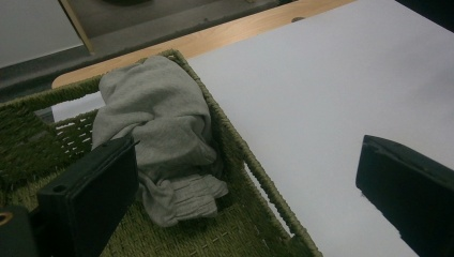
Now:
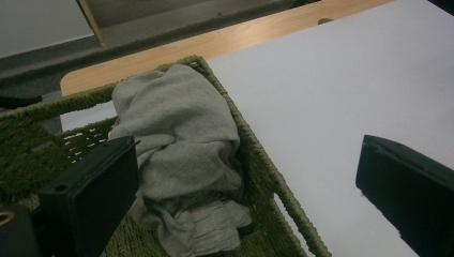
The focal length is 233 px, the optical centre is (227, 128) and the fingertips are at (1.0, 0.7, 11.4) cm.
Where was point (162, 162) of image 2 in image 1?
[142, 134]
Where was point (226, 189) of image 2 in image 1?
[203, 162]
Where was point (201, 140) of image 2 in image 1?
[175, 115]
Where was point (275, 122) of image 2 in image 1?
[252, 110]
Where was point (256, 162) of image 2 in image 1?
[226, 135]
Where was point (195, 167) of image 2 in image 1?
[171, 137]
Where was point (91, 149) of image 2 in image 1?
[83, 139]
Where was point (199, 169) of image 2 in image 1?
[175, 140]
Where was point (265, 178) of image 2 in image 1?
[233, 148]
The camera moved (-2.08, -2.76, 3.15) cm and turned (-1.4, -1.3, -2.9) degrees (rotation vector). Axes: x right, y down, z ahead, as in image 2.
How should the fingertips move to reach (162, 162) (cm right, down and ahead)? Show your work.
Match in image 1: (142, 134)
Lens distortion: small
With the camera's turn undone = (142, 134) rotated by (1.4, 1.3, 2.9) degrees = (148, 124)
Parallax in y = 124 - 162 = -38 px
Pixels from centre = 124 - 128 = -4 px
Depth = (focal length * move down - pixels from centre * move ahead) / parallax = (233 * (-2.76) - (-4) * 3.15) / (-38) = (-643.08 - (-12.6)) / (-38) = -630.48 / (-38) = 16.6 cm
Right of the camera = (x - centre x) * depth / focal length = (162 - 227) * 16.6 / 233 = -4.6 cm
Down from the camera = (y - centre y) * depth / focal length = (162 - 128) * 16.6 / 233 = 2.4 cm
From the fingertips = (right, down, depth) - fingertips = (-4.6, 2.4, 16.6) - (1.0, 0.7, 11.4) = (-5.6, 1.7, 5.2) cm
Between the fingers? no
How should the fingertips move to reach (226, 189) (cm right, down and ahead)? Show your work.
Match in image 1: (203, 162)
Lens distortion: small
With the camera's turn undone = (203, 162) rotated by (1.4, 1.3, 2.9) degrees = (207, 155)
Parallax in y = 155 - 189 = -34 px
Pixels from centre = 155 - 128 = 27 px
Depth = (focal length * move down - pixels from centre * move ahead) / parallax = (233 * (-2.76) - 27 * 3.15) / (-34) = (-643.08 - 85.05) / (-34) = -728.13 / (-34) = 21.4 cm
Right of the camera = (x - centre x) * depth / focal length = (226 - 227) * 21.4 / 233 = -0.1 cm
Down from the camera = (y - centre y) * depth / focal length = (189 - 128) * 21.4 / 233 = 5.6 cm
From the fingertips = (right, down, depth) - fingertips = (-0.1, 5.6, 21.4) - (1.0, 0.7, 11.4) = (-1.1, 4.9, 10.0) cm
Between the fingers? no
